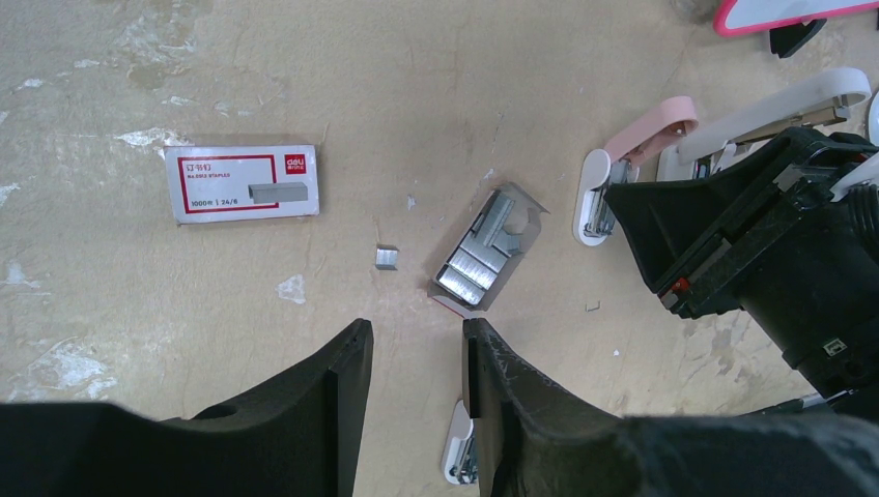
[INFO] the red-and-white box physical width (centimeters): 3
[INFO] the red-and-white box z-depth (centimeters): 22
